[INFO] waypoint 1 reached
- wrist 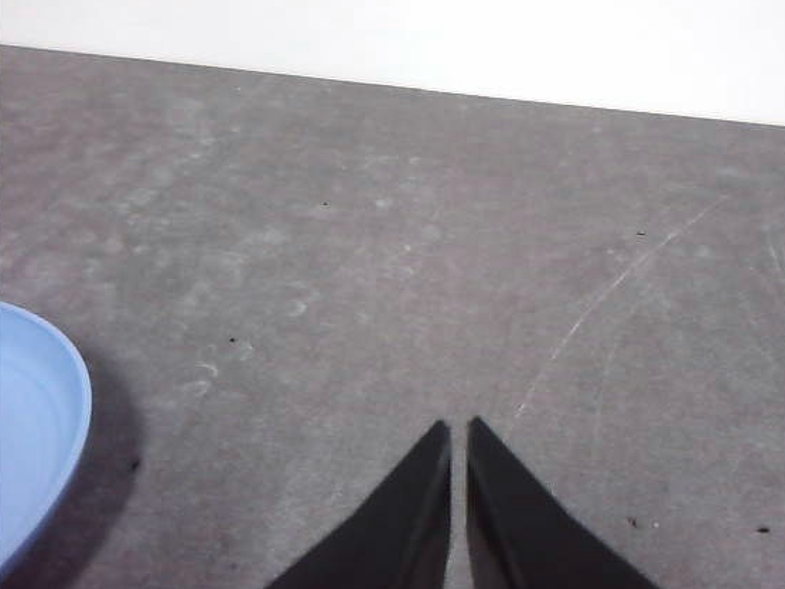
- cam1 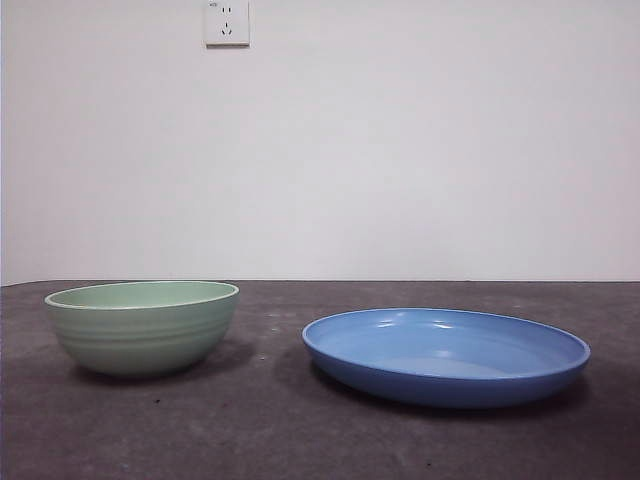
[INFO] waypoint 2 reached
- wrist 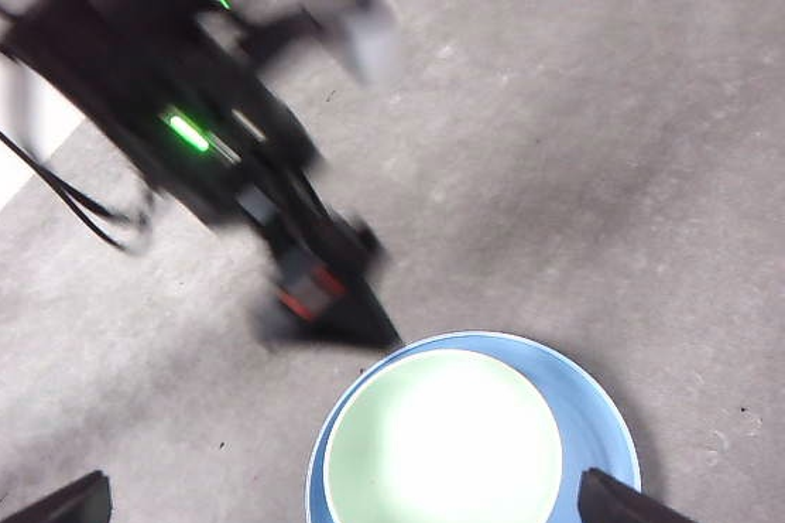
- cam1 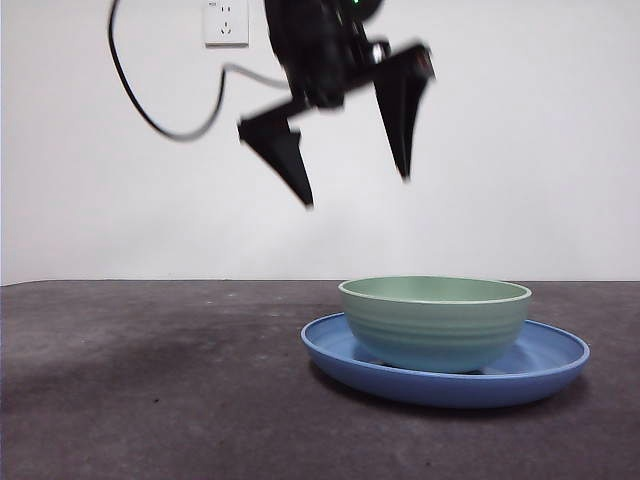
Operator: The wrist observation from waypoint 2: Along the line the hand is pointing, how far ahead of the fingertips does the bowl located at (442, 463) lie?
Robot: 24.7 cm
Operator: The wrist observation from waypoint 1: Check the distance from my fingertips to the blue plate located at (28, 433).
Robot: 21.7 cm
